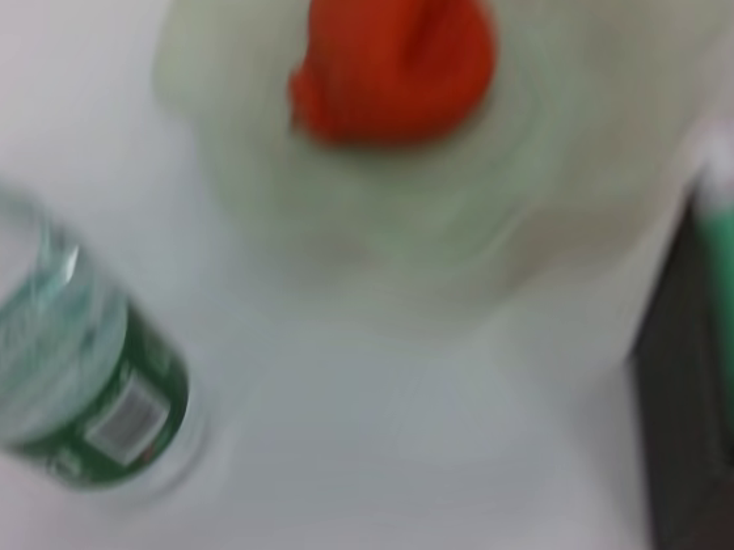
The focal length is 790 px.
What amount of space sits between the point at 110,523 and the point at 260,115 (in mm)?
179

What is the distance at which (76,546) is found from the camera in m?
0.29

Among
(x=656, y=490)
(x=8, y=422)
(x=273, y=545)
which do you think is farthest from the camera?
(x=273, y=545)

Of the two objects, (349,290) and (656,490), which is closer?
(656,490)

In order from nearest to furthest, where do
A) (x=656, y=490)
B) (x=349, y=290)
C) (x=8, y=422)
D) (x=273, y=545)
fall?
(x=8, y=422) → (x=656, y=490) → (x=273, y=545) → (x=349, y=290)

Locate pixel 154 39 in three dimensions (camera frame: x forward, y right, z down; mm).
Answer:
(400, -107, -118)

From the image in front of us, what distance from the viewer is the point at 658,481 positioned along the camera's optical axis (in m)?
0.24

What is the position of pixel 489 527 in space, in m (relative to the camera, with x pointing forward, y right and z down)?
(0.271, 0.041, 0.085)

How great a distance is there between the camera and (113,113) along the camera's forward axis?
14.97 inches

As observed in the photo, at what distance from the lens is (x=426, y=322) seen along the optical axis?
1.009 ft

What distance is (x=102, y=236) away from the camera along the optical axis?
13.71 inches

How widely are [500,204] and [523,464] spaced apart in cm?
10.6

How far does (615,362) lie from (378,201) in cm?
11.5

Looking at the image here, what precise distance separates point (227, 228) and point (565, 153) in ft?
0.48

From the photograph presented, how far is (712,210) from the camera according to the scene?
0.18m

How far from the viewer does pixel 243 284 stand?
327 mm

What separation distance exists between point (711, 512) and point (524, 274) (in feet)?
0.42

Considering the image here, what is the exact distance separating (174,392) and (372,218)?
113 mm

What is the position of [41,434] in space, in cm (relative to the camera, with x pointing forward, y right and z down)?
(22.3, -9.1, 4.4)

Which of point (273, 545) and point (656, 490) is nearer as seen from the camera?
point (656, 490)

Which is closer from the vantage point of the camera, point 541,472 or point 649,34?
point 541,472

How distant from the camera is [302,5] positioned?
0.35 metres

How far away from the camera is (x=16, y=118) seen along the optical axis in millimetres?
388
